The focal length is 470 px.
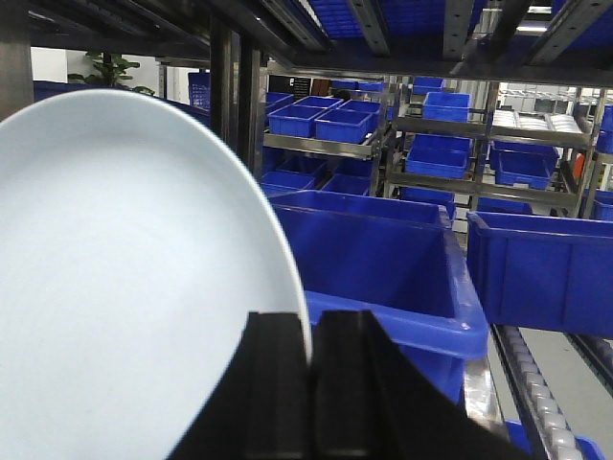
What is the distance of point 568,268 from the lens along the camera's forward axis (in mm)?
776

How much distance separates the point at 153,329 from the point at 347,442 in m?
0.115

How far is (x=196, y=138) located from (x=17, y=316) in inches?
4.13

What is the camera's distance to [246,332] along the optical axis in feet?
0.355

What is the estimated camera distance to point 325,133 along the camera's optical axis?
259.0 centimetres

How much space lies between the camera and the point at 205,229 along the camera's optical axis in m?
0.165

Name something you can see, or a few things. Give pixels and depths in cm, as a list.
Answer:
- roller track (546, 393): 56.7 cm
- plate (125, 288): 17.5 cm
- blue bin (374, 260): 72.1 cm

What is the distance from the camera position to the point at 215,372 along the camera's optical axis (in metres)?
0.172

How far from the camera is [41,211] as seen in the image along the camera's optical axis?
7.29 inches

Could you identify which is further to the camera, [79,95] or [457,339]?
[457,339]

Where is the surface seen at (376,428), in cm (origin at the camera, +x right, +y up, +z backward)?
(1.2, -3.6, -8.0)

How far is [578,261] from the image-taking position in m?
0.770

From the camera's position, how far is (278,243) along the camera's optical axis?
0.481 ft

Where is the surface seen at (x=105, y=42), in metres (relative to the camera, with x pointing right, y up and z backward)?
(-0.463, 0.399, -1.108)

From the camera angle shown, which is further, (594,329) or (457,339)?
(594,329)

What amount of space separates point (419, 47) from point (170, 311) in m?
0.918

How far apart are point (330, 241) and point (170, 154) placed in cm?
58.5

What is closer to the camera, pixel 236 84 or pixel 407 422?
pixel 407 422
